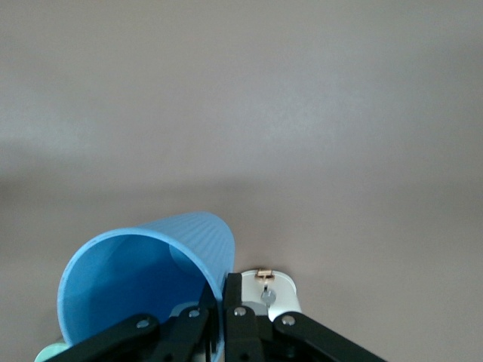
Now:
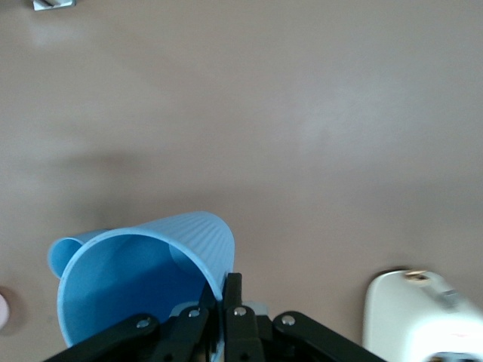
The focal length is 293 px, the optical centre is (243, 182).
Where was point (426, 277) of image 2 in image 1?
[273, 276]
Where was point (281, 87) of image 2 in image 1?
[150, 96]
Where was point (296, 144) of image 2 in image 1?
[164, 150]
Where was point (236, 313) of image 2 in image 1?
on the gripper
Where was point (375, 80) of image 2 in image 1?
[234, 94]
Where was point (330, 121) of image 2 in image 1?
[194, 130]
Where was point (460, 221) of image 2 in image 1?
[309, 226]
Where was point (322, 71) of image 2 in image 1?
[187, 83]
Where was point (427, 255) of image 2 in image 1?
[281, 255]
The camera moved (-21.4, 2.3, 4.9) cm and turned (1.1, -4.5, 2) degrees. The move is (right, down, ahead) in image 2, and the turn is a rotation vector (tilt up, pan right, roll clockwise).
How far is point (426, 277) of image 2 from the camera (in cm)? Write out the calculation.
In image 1: (273, 276)
Lens distortion: small
Corrected for the turn = (273, 276) rotated by (-1.1, 4.5, -2) degrees = (300, 282)
Disparity in x = 300 - 426 = -126 px
Pixels from centre = 300 - 243 = 57 px
Depth = (focal length * move right - pixels from centre * move ahead) / disparity = (293 * (-21.4) - 57 * 4.9) / (-126) = (-6270.2 - 279.3) / (-126) = -6549.5 / (-126) = 52.0 cm
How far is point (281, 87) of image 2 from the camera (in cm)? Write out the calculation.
In image 1: (150, 96)
Lens distortion: small
Corrected for the turn = (150, 96) rotated by (-1.1, 4.5, -2) degrees = (172, 107)
Disparity in x = 172 - 281 = -109 px
Pixels from centre = 172 - 243 = -71 px
Depth = (focal length * move right - pixels from centre * move ahead) / disparity = (293 * (-21.4) - (-71) * 4.9) / (-109) = (-6270.2 - (-347.9)) / (-109) = -5922.3 / (-109) = 54.3 cm
